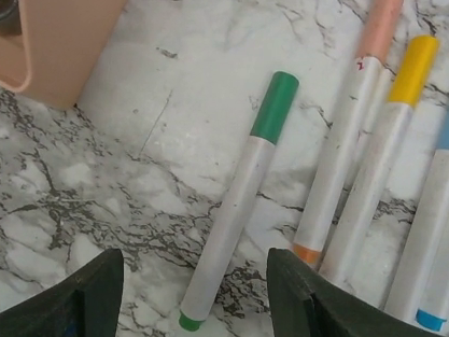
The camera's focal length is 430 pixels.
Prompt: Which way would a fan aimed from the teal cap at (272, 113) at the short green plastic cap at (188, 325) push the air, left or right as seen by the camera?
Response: left

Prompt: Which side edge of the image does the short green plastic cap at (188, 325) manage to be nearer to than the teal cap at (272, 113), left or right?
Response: left

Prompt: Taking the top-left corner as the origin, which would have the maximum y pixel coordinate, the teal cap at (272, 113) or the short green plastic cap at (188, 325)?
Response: the short green plastic cap

